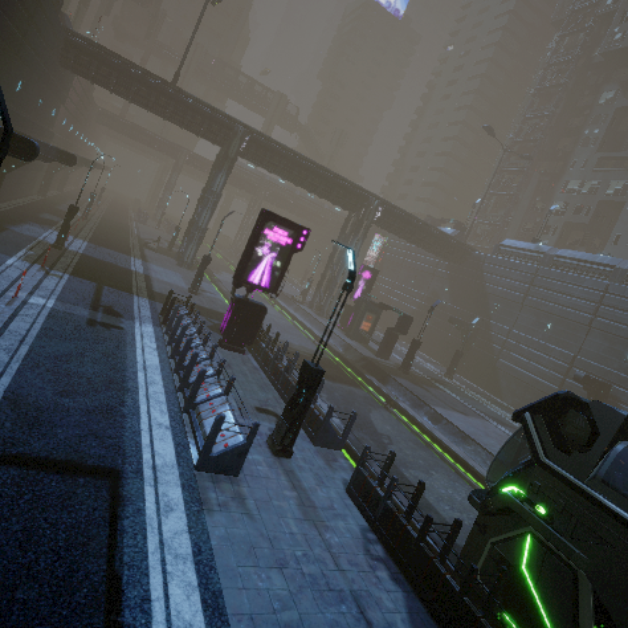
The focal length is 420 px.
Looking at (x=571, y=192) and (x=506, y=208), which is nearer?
(x=571, y=192)

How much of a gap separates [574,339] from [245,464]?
3162 centimetres

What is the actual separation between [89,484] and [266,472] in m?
4.03

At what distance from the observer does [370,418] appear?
21.3 m

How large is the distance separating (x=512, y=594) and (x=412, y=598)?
212cm

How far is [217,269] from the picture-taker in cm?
5004

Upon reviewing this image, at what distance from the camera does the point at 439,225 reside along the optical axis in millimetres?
55777

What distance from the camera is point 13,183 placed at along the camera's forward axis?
29.2 metres

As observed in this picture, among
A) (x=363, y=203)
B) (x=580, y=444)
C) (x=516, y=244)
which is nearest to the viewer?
(x=580, y=444)

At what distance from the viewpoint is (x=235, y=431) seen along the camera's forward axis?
30.9 ft

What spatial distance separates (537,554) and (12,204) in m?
34.5

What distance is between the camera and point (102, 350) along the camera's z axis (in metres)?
12.8

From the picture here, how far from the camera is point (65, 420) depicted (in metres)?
8.89

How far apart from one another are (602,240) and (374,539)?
5508 centimetres

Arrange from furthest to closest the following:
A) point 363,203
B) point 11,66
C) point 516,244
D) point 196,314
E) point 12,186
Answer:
1. point 516,244
2. point 363,203
3. point 12,186
4. point 11,66
5. point 196,314

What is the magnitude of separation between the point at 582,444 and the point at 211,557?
707cm

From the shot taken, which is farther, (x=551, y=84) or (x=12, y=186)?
(x=551, y=84)

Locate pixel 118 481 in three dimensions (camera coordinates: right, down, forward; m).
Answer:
(-3.54, 2.97, 7.95)

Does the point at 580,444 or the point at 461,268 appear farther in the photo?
the point at 461,268

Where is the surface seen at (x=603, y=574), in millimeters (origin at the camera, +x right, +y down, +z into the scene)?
(4694, 4165, 7483)

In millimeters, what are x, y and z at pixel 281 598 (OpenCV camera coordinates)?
(-522, 4396, 7161)

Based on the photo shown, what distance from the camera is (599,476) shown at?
7902 mm

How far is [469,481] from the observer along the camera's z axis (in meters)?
18.6
